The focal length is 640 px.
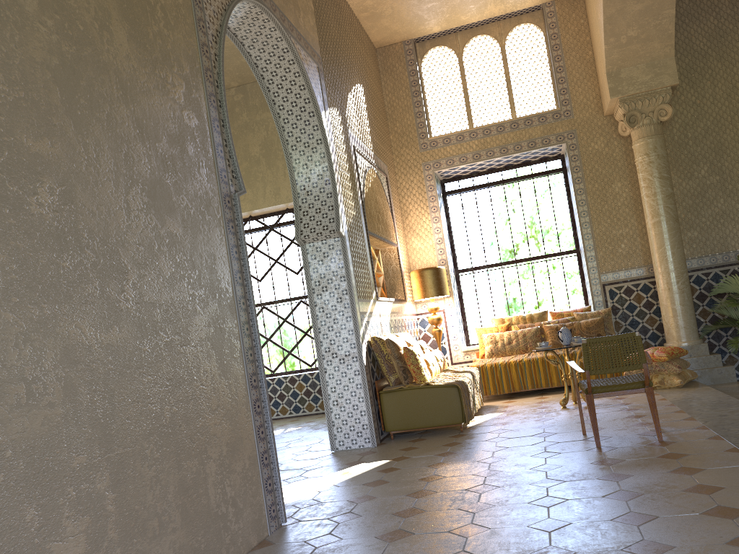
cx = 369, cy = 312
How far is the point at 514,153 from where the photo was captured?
1360 centimetres

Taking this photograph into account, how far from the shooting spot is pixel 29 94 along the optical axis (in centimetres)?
363

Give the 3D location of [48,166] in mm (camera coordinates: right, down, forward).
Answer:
(-1847, -844, 3680)

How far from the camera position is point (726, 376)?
11.4 metres

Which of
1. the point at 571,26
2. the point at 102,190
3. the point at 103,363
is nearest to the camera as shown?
the point at 103,363

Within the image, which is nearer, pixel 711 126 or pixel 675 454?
pixel 675 454

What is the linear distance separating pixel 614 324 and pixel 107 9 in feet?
37.0

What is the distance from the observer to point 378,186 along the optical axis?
12262 mm

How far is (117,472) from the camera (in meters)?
3.83

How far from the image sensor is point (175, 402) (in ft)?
14.9

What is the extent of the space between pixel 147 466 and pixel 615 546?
3.08m

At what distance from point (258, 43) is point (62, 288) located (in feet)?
19.1

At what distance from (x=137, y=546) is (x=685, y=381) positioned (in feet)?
30.8

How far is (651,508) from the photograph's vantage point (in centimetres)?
478

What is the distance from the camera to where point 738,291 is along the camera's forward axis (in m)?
11.6

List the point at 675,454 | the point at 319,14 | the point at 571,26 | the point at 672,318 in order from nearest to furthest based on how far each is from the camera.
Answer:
the point at 675,454
the point at 319,14
the point at 672,318
the point at 571,26

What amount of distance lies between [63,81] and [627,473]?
5484 millimetres

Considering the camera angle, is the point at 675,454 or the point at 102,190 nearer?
the point at 102,190

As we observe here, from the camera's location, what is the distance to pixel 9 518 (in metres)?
3.04

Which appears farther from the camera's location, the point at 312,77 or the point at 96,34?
the point at 312,77

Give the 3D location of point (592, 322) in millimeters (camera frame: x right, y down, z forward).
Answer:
(4367, 199, 12533)

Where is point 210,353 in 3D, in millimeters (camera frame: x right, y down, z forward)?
(-1276, 324, 5123)

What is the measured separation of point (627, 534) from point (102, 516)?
337cm
